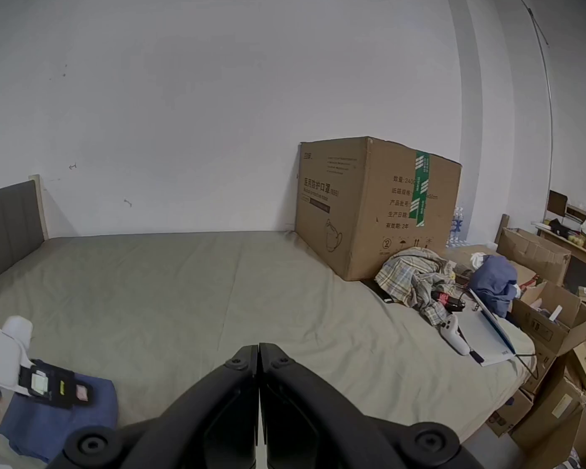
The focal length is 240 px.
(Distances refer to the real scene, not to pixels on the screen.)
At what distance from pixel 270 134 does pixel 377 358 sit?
1.11m

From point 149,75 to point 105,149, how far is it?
44.7 centimetres

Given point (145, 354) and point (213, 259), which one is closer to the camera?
point (145, 354)

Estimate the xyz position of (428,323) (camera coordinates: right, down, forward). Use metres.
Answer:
(0.416, 0.259, 0.617)

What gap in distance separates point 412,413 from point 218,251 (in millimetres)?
886

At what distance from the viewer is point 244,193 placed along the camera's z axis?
123.9 cm

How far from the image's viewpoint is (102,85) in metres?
0.79

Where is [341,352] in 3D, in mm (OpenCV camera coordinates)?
(116, 265, 495)

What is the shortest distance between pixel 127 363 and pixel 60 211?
1178 mm

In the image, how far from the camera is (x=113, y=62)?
0.77 meters

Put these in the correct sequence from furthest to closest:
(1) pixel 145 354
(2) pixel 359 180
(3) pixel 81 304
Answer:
1. (2) pixel 359 180
2. (3) pixel 81 304
3. (1) pixel 145 354

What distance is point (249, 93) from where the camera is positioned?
1.07m

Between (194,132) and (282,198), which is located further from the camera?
(282,198)

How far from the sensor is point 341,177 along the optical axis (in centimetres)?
86.8

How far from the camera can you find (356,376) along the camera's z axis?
427 mm

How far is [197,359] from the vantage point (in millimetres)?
417

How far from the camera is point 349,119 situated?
4.176ft

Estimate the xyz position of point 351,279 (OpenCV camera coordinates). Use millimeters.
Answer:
(215, 163, 848)

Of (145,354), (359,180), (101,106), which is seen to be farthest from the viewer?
(101,106)

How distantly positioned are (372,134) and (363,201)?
81.9 centimetres

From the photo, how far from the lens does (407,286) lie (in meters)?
0.72

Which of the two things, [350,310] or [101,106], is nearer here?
[350,310]

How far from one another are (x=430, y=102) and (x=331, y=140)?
1.11 metres
